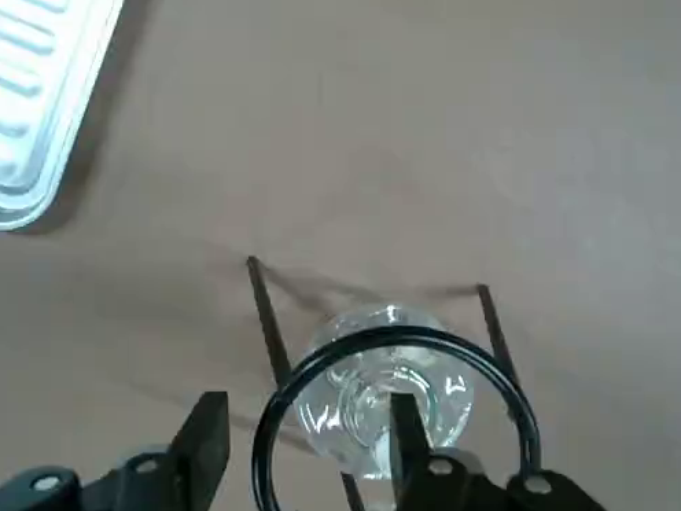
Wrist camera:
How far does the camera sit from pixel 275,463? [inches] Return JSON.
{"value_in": 10.9}
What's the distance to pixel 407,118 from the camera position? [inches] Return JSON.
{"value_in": 10.1}
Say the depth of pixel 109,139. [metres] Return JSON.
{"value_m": 0.250}
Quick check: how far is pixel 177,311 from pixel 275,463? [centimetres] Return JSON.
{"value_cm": 9.4}
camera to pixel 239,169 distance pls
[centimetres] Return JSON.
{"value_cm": 25.6}
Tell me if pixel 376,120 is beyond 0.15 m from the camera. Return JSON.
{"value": true}
